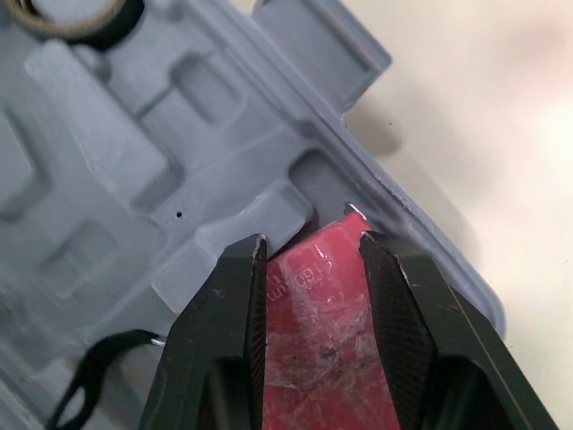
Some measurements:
Out of point (504,64) and the tape measure at pixel (326,363), closest to the camera is the tape measure at pixel (326,363).
Along the camera's viewing axis, point (266,266) is 9.7cm out.
In this image, the depth of point (11,115) is roughly 10.8cm.
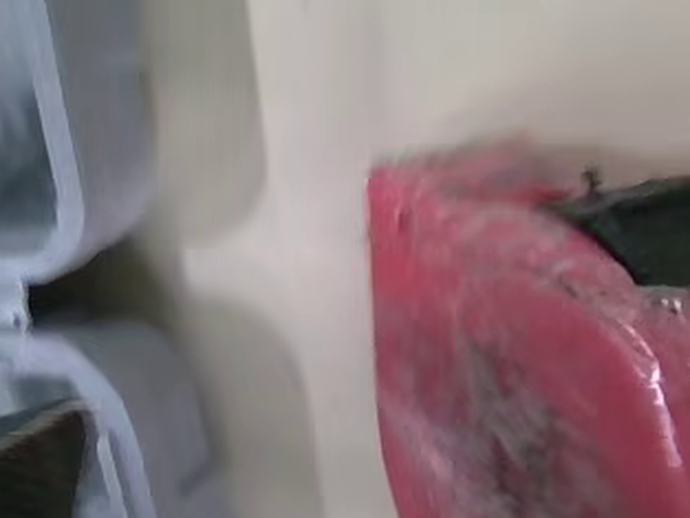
Out of the pink tape measure at pixel (602,508) and point (415,214), closest to the camera is the pink tape measure at pixel (602,508).
Along the camera's viewing axis, point (622,375) is 6.7cm out.
In this image, the depth of point (82,389) is roughly 12.5cm.
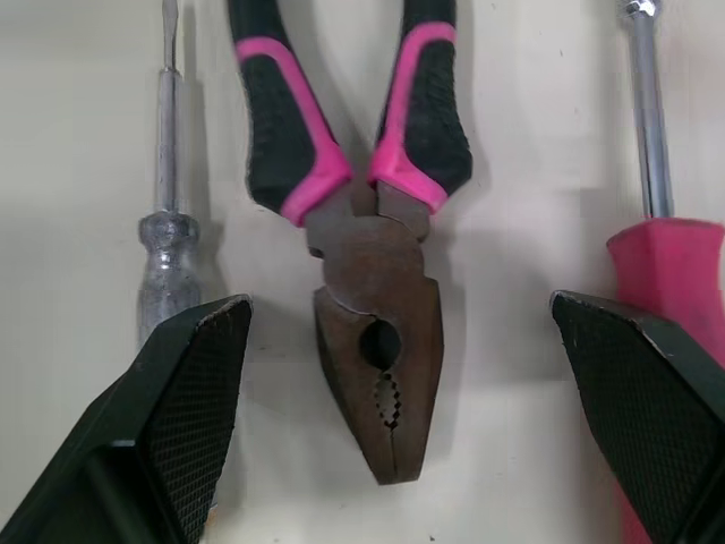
Out of point (190,517) and point (553,45), closest to the camera is point (190,517).
Along the camera's viewing axis, the pink-handled steel pliers at pixel (374,266) is 8.7cm out.
In this image, the depth of point (706,105) is roughly 10.6cm.
